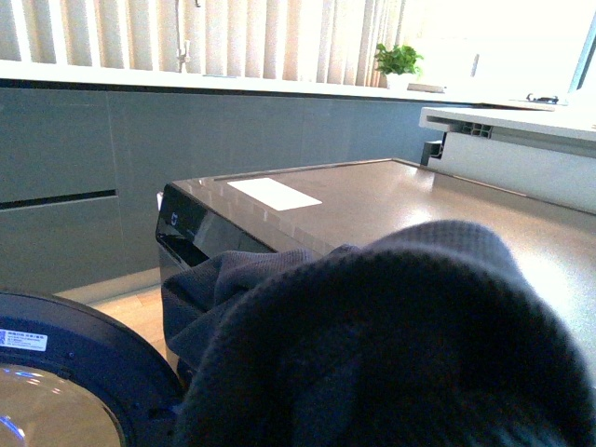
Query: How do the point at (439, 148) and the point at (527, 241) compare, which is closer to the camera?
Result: point at (527, 241)
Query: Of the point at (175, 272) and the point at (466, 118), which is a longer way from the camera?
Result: point at (466, 118)
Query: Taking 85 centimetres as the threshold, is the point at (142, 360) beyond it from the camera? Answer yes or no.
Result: No.
